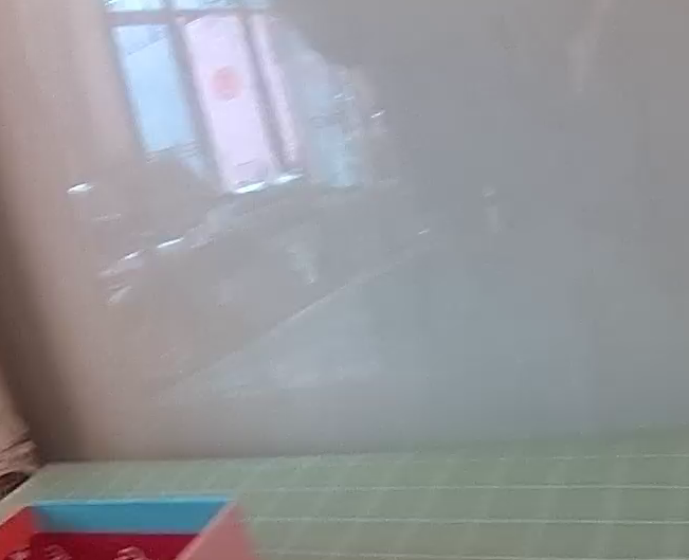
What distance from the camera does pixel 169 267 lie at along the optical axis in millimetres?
654

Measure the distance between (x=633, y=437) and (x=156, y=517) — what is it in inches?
11.69

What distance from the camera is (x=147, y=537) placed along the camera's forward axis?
16.88 inches

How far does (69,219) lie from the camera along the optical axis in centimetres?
69.7

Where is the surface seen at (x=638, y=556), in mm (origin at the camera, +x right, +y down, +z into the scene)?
(144, 131, 348)

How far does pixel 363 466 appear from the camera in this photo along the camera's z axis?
0.530 meters

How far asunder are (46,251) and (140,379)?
0.158m

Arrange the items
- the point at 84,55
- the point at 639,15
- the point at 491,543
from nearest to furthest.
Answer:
the point at 491,543 → the point at 639,15 → the point at 84,55

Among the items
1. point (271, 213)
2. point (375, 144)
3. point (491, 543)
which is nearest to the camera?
point (491, 543)

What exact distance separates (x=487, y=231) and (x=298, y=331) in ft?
0.567

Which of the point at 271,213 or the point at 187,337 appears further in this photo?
the point at 187,337

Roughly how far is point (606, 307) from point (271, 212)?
0.254m

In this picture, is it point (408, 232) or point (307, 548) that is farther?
point (408, 232)

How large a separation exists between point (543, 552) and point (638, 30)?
311 mm

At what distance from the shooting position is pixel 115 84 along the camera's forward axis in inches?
25.03

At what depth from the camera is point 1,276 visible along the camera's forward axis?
0.759 meters

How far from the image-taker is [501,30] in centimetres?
48.2

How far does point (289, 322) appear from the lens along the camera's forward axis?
1.997 ft

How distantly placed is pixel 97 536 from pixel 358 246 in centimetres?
26.7

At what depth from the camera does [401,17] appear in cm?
51.2

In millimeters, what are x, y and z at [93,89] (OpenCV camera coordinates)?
(-215, -171, 648)

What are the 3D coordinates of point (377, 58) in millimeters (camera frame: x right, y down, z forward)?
(20, -152, 526)

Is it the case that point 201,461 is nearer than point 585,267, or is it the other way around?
point 585,267
